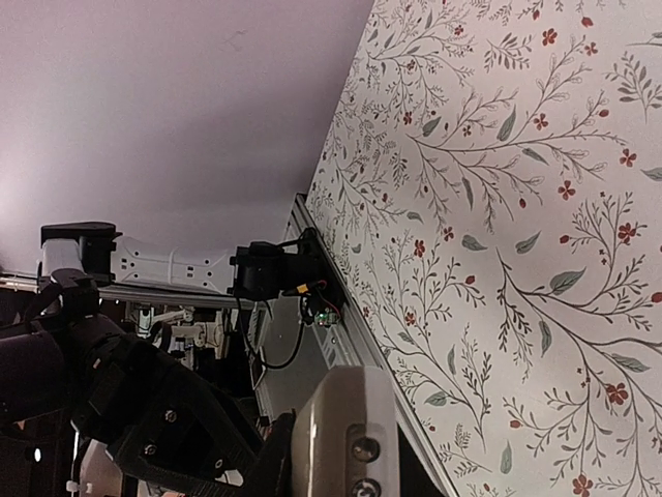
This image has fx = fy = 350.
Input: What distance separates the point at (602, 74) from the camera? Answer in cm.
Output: 18.3 cm.
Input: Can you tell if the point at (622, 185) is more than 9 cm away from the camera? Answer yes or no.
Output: Yes.
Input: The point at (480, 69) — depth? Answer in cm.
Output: 30.0 cm.
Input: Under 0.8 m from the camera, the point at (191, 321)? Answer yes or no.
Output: No.
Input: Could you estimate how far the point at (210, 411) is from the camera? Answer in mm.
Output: 147 mm.
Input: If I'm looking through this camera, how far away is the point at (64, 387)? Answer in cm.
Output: 16.9 cm.
